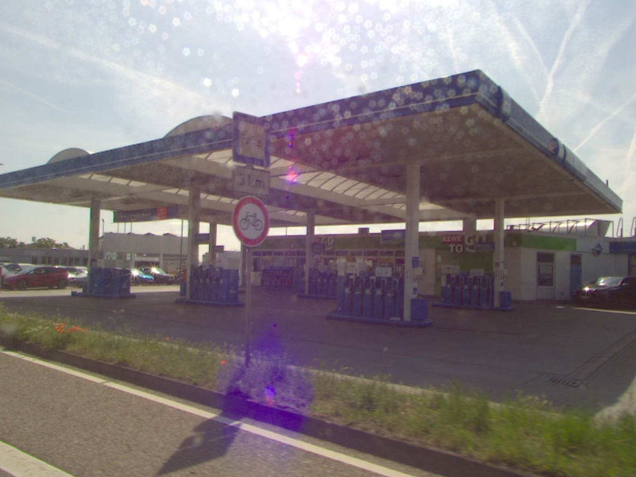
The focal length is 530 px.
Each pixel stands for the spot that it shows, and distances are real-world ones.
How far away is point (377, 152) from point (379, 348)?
639cm

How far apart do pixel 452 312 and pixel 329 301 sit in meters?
6.69

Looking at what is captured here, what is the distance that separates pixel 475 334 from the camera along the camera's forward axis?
15343mm

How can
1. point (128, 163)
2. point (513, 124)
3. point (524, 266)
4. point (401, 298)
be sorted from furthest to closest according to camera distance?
point (524, 266) > point (128, 163) > point (401, 298) > point (513, 124)

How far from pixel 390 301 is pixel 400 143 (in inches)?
194

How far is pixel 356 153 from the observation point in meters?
16.3

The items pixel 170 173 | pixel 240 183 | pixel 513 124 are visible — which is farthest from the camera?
pixel 240 183

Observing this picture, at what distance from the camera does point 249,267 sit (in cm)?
4218

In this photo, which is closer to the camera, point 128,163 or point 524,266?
point 128,163

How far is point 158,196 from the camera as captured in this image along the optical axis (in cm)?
2758

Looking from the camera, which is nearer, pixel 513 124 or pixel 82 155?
pixel 513 124

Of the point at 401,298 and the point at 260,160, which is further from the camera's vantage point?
the point at 401,298

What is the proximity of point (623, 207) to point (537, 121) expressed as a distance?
1666cm

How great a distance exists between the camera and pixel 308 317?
60.2 feet

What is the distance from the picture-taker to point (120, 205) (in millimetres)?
31041

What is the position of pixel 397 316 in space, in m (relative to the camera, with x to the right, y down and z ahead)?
(2.50, 2.39, 17.00)

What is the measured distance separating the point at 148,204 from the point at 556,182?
20.9m

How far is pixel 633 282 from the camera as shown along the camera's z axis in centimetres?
2969

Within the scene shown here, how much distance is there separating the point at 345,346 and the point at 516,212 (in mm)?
20472

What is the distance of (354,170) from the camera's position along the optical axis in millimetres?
18717

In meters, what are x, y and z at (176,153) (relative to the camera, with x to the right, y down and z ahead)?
(-4.59, -2.66, 16.93)

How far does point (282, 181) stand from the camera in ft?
76.5

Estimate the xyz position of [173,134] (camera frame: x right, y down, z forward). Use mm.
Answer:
(-4883, -3369, 17571)
